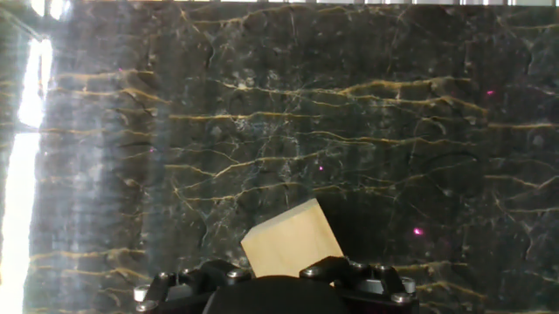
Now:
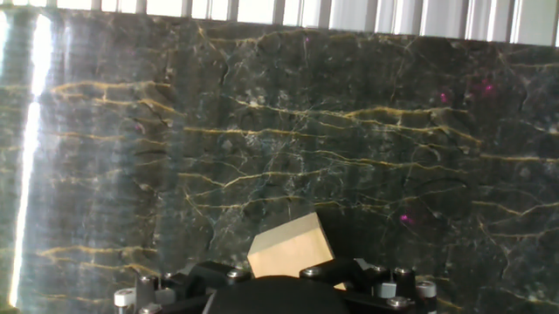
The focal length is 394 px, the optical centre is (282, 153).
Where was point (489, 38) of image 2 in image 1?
[485, 2]
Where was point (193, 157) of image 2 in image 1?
[180, 147]
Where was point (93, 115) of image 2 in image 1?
[74, 109]
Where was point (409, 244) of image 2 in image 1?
[420, 227]
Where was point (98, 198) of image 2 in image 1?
[80, 197]
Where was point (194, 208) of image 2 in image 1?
[183, 202]
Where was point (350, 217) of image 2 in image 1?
[353, 201]
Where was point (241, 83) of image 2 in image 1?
[228, 65]
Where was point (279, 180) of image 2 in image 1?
[274, 166]
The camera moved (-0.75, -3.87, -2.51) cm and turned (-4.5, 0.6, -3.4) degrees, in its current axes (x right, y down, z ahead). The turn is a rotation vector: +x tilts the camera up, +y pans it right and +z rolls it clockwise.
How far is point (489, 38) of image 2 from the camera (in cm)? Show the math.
In image 1: (485, 2)
Lens distortion: small
Without the rotation = (485, 2) rotated by (4.5, -0.6, 3.4) degrees = (496, -21)
Parallax in y = -21 - 38 = -59 px
Pixels from centre = -21 - 153 = -174 px
Depth = (focal length × move down - pixels from centre × move ahead) / parallax = (394 × (-3.87) - (-174) × (-2.51)) / (-59) = (-1524.78 - 436.74) / (-59) = -1961.52 / (-59) = 33.2 cm
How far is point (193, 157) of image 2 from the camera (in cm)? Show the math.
In image 1: (180, 147)
Lens distortion: small
Without the rotation = (180, 147) rotated by (4.5, -0.6, 3.4) degrees = (177, 110)
Parallax in y = 110 - 157 = -47 px
Pixels from centre = 110 - 153 = -43 px
Depth = (focal length × move down - pixels from centre × move ahead) / parallax = (394 × (-3.87) - (-43) × (-2.51)) / (-47) = (-1524.78 - 107.93) / (-47) = -1632.71 / (-47) = 34.7 cm
